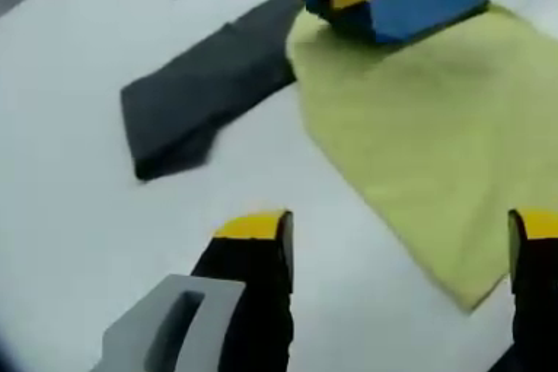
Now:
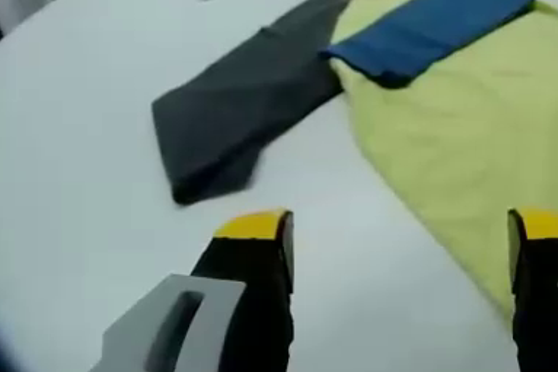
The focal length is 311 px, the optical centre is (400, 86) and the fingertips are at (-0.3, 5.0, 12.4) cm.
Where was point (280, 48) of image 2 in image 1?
[241, 42]
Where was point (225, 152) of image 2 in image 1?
[184, 133]
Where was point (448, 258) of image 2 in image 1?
[396, 242]
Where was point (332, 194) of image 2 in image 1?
[282, 173]
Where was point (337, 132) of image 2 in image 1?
[288, 117]
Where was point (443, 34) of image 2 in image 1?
[398, 31]
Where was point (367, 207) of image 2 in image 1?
[318, 189]
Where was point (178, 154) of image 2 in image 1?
[141, 134]
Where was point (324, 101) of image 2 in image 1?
[277, 88]
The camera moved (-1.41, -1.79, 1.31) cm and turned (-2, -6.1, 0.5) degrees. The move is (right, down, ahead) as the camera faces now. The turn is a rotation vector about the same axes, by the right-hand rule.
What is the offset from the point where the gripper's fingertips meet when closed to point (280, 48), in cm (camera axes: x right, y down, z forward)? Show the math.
Match in image 1: (241, 42)
Lens distortion: too large to triangulate
Depth by eye ≈ 30.3 cm
Right of the camera ≈ -12.4 cm
Down from the camera ≈ -3.9 cm
From the fingertips = (right, down, depth) - fingertips = (-12.4, -3.9, 30.3) - (-0.3, 5.0, 12.4) = (-12.1, -8.9, 17.9) cm
Would the fingertips close on that exact spot? no
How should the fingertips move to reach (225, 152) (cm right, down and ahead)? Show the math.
Match in image 1: (184, 133)
Lens distortion: large, but it has little effect on this depth
Corrected for the turn = (184, 133) rotated by (2, 6.1, -0.5) degrees = (231, 121)
Disparity in y = 121 - 152 = -31 px
Pixels from centre = 121 - 86 = 35 px
Depth = (focal length · move down - pixels from centre · move ahead) / disparity = (311 · (-1.79) - 35 · 1.31) / (-31) = (-556.69 - 45.85) / (-31) = -602.54 / (-31) = 19.4 cm
Right of the camera ≈ -12.5 cm
Down from the camera ≈ 4.8 cm
From the fingertips = (right, down, depth) - fingertips = (-12.5, 4.8, 19.4) - (-0.3, 5.0, 12.4) = (-12.2, -0.2, 7.0) cm
Would the fingertips close on that exact spot? no
